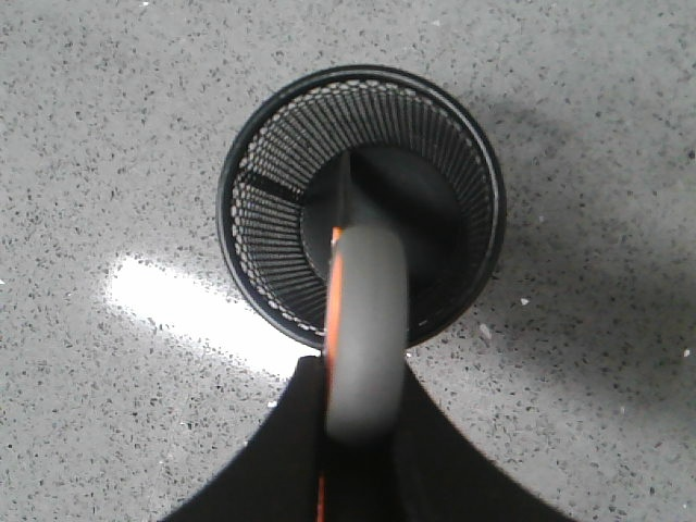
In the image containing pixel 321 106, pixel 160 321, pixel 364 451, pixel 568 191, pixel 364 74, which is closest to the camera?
pixel 364 451

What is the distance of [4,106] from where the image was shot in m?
0.29

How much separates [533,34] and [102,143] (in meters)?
0.22

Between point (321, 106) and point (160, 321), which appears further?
point (160, 321)

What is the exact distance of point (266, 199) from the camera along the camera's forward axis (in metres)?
0.21

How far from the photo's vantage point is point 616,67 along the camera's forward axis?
251 mm

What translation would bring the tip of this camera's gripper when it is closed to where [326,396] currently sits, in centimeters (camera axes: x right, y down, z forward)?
(-0.5, -0.7, -2.5)

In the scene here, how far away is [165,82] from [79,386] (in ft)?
0.53

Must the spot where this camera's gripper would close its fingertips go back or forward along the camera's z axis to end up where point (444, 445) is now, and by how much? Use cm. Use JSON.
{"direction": "back", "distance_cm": 3.9}

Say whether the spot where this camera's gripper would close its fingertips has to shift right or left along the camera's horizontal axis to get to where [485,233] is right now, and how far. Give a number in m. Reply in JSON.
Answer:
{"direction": "right", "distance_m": 0.042}

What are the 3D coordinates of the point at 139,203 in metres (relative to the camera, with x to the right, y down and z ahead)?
(-0.109, -0.023, 0.275)

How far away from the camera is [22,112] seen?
284 millimetres

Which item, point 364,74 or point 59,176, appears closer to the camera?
point 364,74

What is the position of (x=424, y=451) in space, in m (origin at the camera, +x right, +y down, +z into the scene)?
(0.010, 0.029, 0.076)

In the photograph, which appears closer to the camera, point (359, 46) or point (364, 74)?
point (364, 74)

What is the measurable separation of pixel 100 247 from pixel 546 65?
23.9cm

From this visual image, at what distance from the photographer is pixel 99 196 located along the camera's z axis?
278 millimetres

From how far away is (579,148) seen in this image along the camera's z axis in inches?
9.89

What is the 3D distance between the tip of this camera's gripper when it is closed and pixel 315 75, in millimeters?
105

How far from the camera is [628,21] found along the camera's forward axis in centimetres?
25.1

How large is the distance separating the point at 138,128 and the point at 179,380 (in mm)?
130

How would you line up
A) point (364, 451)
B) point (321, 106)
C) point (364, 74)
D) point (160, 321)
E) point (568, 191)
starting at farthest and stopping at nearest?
point (160, 321) → point (568, 191) → point (321, 106) → point (364, 74) → point (364, 451)

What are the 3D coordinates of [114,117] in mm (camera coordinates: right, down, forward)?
(-123, -68, 278)

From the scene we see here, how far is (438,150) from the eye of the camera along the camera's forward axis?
0.22 metres

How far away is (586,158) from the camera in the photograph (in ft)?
0.82

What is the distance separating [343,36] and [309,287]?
0.13 metres

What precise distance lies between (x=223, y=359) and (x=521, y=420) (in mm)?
146
